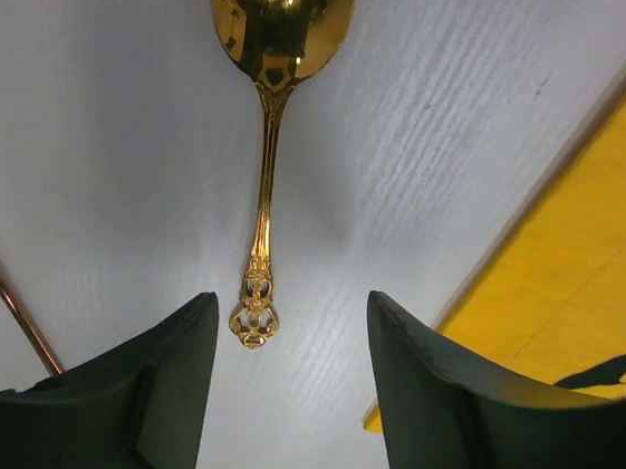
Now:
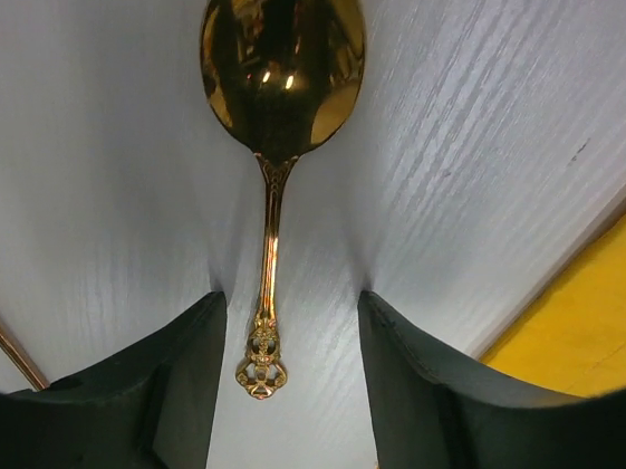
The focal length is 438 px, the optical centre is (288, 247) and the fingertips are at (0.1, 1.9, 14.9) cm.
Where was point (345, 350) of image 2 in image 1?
[334, 293]
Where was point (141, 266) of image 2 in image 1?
[140, 211]
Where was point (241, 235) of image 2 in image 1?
[239, 171]
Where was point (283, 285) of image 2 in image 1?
[277, 223]
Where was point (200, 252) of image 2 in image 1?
[196, 195]
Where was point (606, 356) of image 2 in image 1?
[572, 293]
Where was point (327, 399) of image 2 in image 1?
[318, 348]
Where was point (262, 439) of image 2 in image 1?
[254, 395]
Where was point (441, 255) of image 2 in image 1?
[423, 190]
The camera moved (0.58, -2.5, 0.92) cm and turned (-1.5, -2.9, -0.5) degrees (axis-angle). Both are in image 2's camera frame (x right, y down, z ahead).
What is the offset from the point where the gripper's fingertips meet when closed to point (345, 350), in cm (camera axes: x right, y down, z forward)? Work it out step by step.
Same point in image 1: (334, 293)
Lens distortion: small
Corrected for the turn = (334, 293) rotated by (1.5, 2.9, 0.5) degrees = (356, 282)
Shift in y = 282 - 350 = -68 px
Pixels from centre = 282 - 247 = 35 px
Depth = (focal length * move down - pixels from centre * move ahead) / shift = (438 * (-2.5) - 35 * 0.92) / (-68) = (-1095 - 32.2) / (-68) = -1127.2 / (-68) = 16.6 cm
Right of the camera = (x - centre x) * depth / focal length = (345 - 288) * 16.6 / 438 = 2.2 cm
Down from the camera = (y - centre y) * depth / focal length = (350 - 247) * 16.6 / 438 = 3.9 cm
Offset = (right, down, depth) - fingertips = (2.2, 3.9, 16.6) - (0.1, 1.9, 14.9) = (2.1, 2.0, 1.7) cm
Would closing now pinch that exact spot? no
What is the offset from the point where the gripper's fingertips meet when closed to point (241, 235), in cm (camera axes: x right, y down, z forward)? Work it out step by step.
Same point in image 1: (239, 171)
Lens distortion: small
Corrected for the turn = (239, 171) rotated by (1.5, 2.9, 0.5) degrees = (262, 159)
Shift in y = 159 - 235 = -76 px
Pixels from centre = 159 - 247 = -88 px
Depth = (focal length * move down - pixels from centre * move ahead) / shift = (438 * (-2.5) - (-88) * 0.92) / (-76) = (-1095 - (-80.96)) / (-76) = -1014.04 / (-76) = 13.3 cm
Right of the camera = (x - centre x) * depth / focal length = (241 - 288) * 13.3 / 438 = -1.4 cm
Down from the camera = (y - centre y) * depth / focal length = (235 - 247) * 13.3 / 438 = -0.4 cm
Offset = (right, down, depth) - fingertips = (-1.4, -0.4, 13.3) - (0.1, 1.9, 14.9) = (-1.5, -2.3, -1.6) cm
Would closing now pinch that exact spot? no
